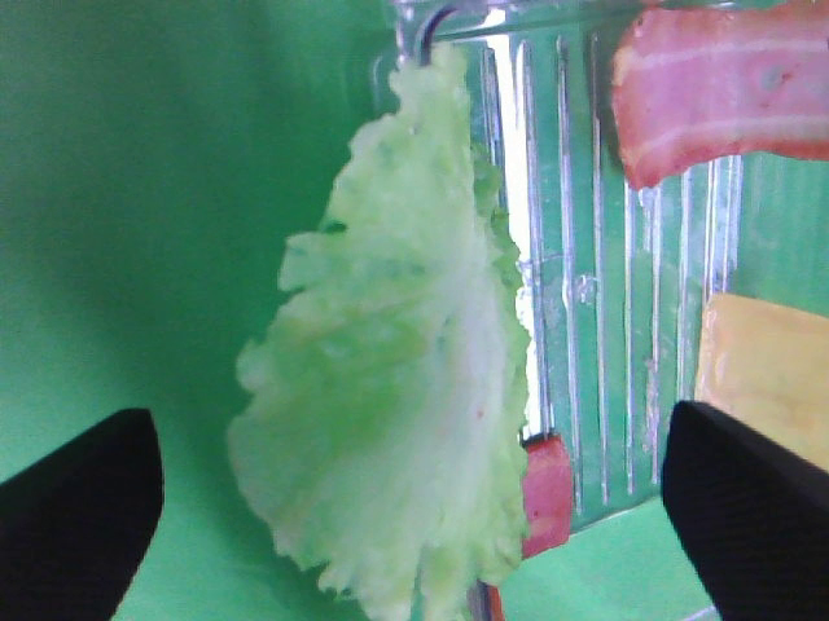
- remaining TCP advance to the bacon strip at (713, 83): 9.5 centimeters
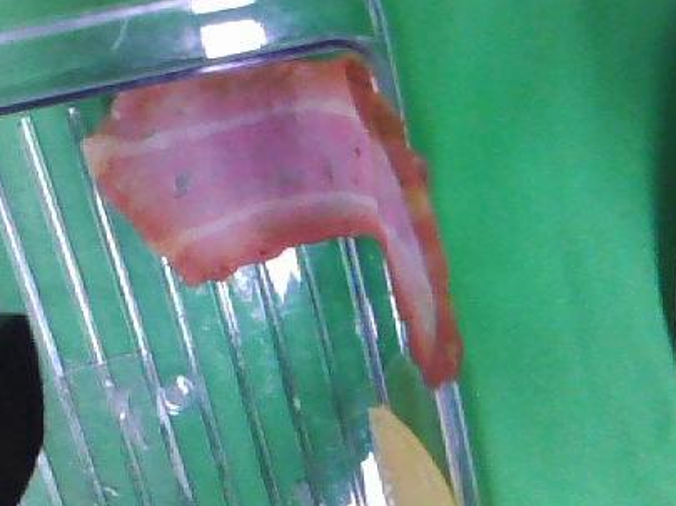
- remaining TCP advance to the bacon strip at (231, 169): 7.3 centimeters
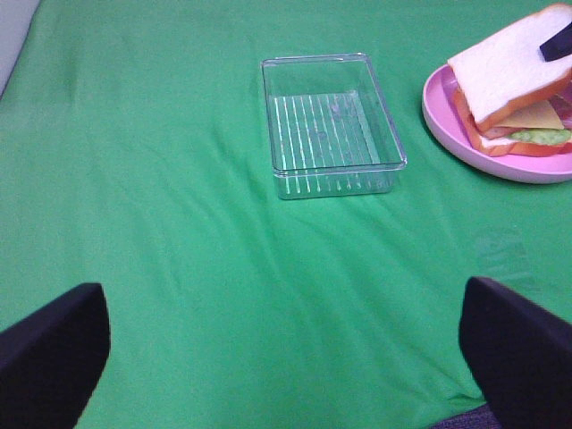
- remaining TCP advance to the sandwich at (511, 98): 35.7 centimeters
